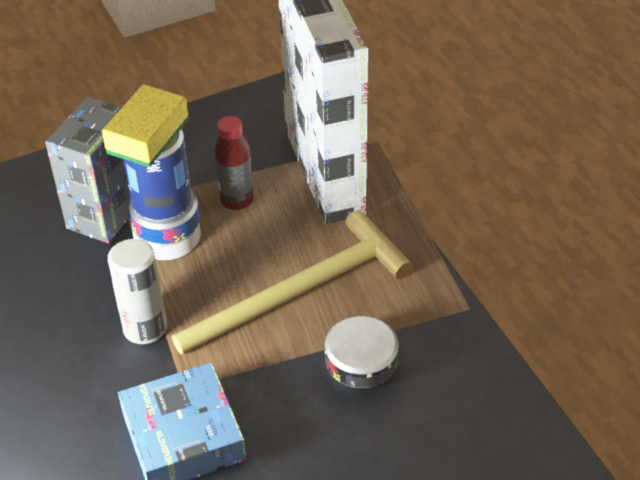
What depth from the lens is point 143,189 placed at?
146.6cm

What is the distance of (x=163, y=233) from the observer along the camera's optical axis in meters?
1.51

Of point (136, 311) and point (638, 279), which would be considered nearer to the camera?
point (136, 311)

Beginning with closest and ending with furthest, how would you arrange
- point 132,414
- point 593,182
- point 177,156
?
point 132,414 → point 177,156 → point 593,182

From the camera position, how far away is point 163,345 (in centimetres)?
146.4

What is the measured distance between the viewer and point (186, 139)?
1.71m

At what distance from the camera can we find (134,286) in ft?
4.54

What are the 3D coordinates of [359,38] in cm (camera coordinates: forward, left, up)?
(141.7, -4.6, 23.3)

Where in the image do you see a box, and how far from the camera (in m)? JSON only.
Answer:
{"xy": [326, 102], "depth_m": 1.445}

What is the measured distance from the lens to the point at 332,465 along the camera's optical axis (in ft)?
4.41

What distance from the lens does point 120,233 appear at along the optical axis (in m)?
1.59

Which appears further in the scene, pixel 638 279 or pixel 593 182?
pixel 593 182

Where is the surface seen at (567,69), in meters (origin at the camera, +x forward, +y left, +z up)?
(2.927, -0.591, 0.407)

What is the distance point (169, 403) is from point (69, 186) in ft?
1.10

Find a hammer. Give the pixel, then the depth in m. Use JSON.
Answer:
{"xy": [302, 282], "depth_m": 1.497}

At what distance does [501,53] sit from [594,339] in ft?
2.92

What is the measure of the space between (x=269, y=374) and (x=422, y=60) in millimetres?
1668

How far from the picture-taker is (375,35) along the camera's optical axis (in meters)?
3.03

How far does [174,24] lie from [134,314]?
1.78 metres
